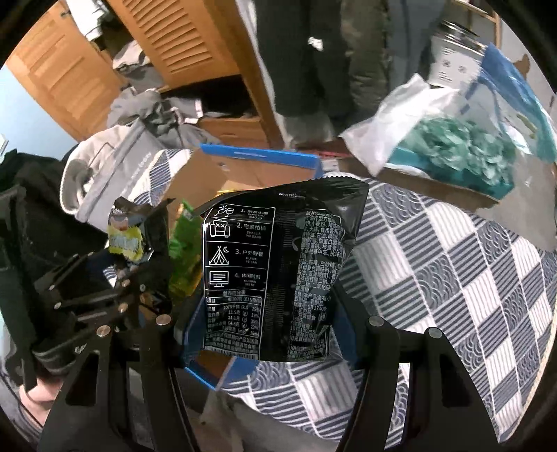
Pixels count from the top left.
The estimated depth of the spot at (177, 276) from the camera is 24.9 centimetres.
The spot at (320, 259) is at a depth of 9.9 centimetres.
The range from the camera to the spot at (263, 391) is 23.9 centimetres.
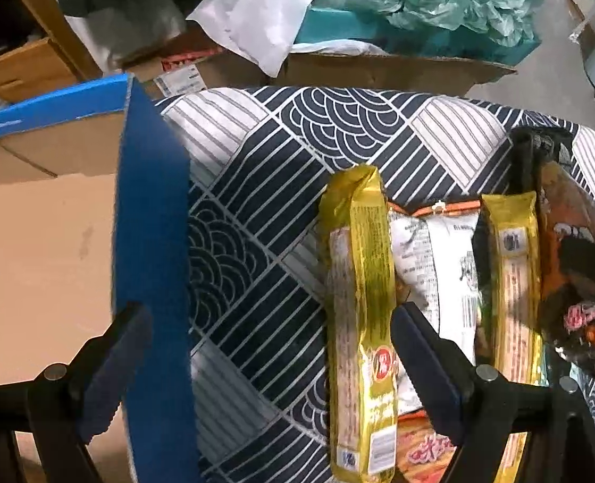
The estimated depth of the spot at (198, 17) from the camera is 29.3 centimetres.
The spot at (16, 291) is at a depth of 20.4 centimetres.
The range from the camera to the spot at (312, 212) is 21.9 centimetres.
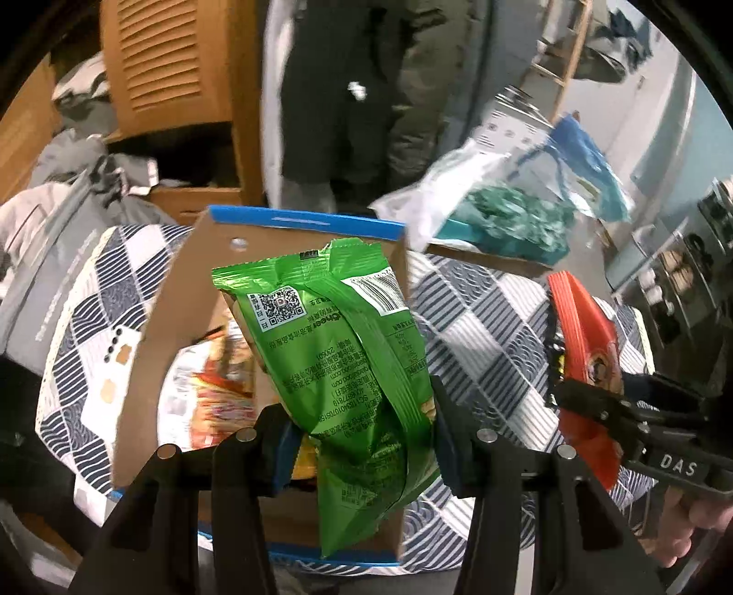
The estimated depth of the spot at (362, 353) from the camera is 9.0 centimetres.
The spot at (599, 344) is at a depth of 11.5 centimetres.
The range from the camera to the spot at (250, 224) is 28.5 centimetres.
